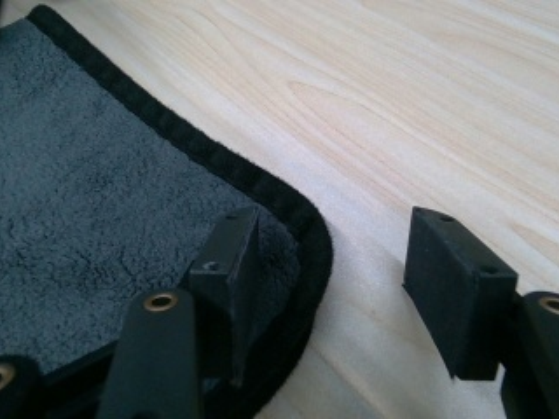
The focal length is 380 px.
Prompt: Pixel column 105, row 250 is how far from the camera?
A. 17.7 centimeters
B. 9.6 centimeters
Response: B

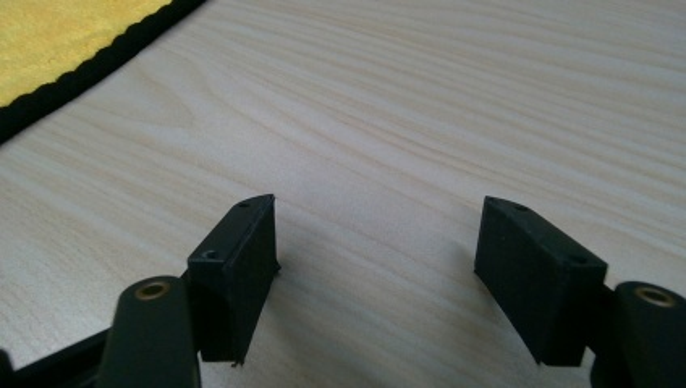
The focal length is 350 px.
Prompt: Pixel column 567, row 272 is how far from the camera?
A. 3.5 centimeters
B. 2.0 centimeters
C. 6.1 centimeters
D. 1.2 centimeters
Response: C

